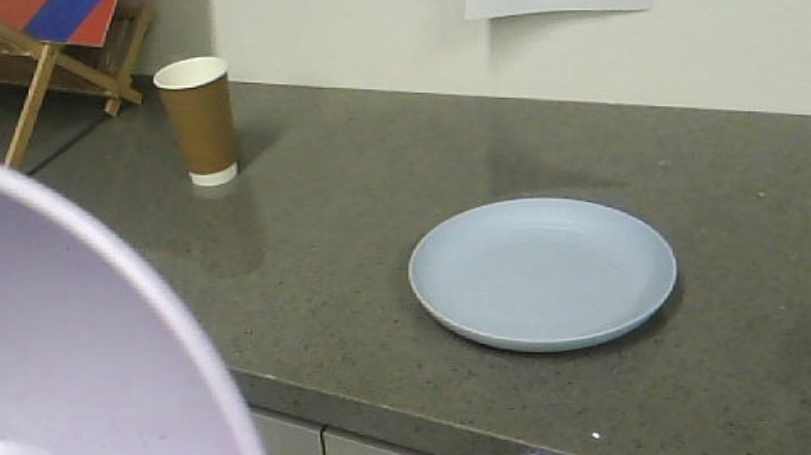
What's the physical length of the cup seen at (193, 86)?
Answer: 15.2 cm
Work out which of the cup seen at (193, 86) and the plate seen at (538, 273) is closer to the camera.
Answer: the plate
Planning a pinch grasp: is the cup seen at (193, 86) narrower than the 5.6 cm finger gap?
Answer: no
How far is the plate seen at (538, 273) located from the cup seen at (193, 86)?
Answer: 44.7 cm
